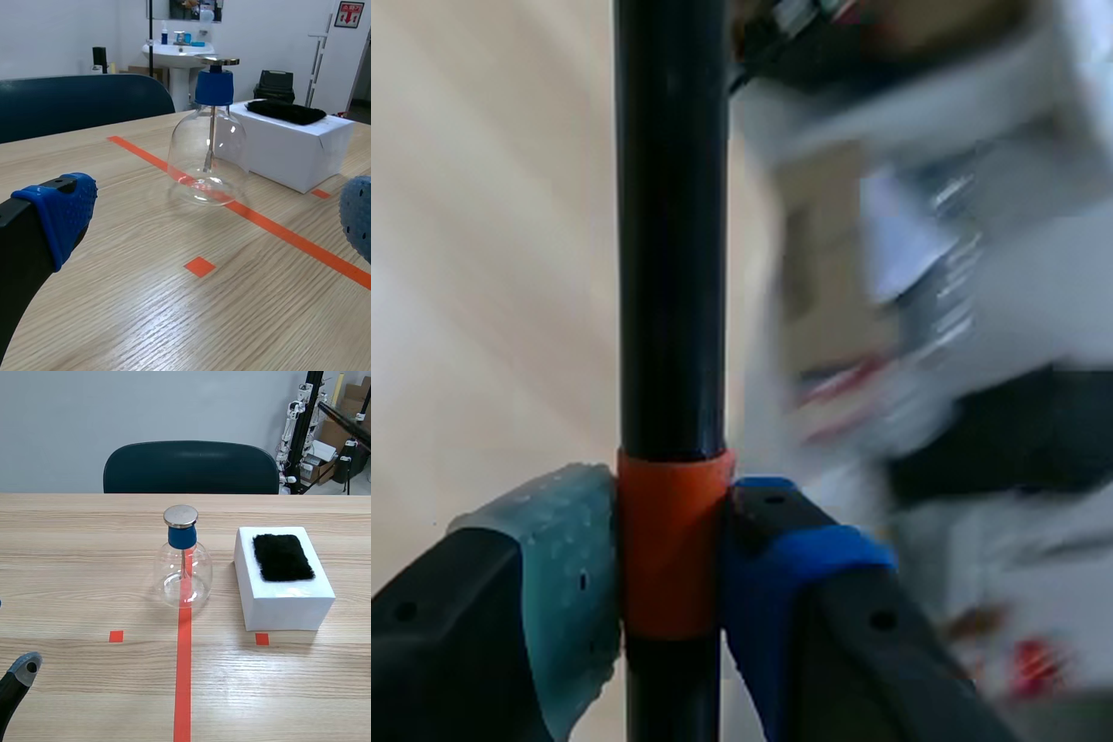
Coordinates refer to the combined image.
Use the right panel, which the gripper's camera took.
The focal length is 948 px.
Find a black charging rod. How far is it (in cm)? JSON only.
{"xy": [668, 198], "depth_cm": 10.0}
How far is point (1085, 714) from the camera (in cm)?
353.3
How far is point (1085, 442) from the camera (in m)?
2.056
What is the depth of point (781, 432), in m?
2.053
